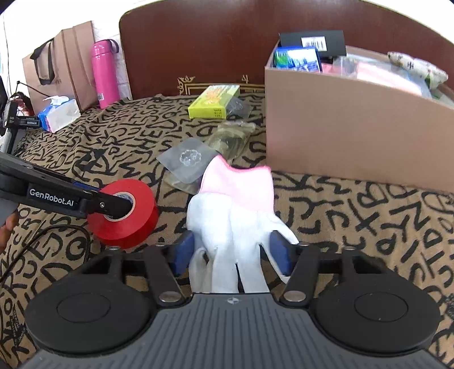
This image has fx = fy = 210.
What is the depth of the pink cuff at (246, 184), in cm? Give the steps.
Real size ≈ 6.9 cm
Edge pixels: (203, 174), (273, 191)
Apparent size = √((273 − 203)² + (191 − 174)²) = 72 px
Distance = focal length × real size / apparent size = 210 × 6.9 / 72 = 20.1 cm
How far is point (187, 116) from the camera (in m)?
0.36
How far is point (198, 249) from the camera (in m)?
0.14
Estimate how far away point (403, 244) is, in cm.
14.7
